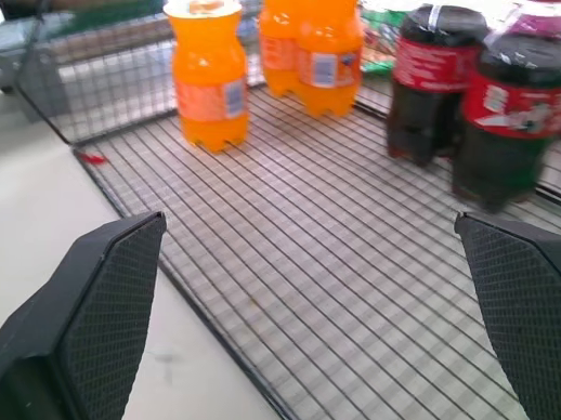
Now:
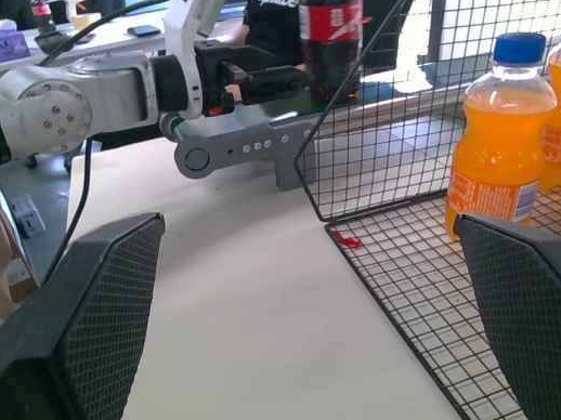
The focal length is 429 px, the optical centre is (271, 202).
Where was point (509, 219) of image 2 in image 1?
[223, 115]
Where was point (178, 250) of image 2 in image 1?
out of view
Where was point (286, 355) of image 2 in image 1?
[16, 269]
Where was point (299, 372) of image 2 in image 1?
[27, 281]
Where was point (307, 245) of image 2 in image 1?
[52, 169]
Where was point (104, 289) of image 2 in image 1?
on the gripper
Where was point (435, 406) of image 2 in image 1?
hidden
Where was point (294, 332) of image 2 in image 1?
[26, 248]
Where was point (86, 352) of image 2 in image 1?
on the gripper
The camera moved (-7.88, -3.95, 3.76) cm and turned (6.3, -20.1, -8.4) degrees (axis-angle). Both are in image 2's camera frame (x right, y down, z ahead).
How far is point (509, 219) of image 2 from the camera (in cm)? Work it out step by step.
Same point in image 1: (223, 115)
Lens distortion: small
Without the rotation = (223, 115) rotated by (-6.3, 20.1, 8.4) degrees = (385, 167)
Shift in x = 385 - 509 = -124 px
Pixels from centre = 385 - 271 = 114 px
Depth = (focal length × move right - pixels from centre × move ahead) / shift = (429 × (-7.88) - 114 × 3.76) / (-124) = (-3380.52 - 428.64) / (-124) = -3809.16 / (-124) = 30.7 cm
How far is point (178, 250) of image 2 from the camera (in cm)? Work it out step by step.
Same point in image 1: out of view, so can't triangulate
Depth by eye ≈ 38.5 cm
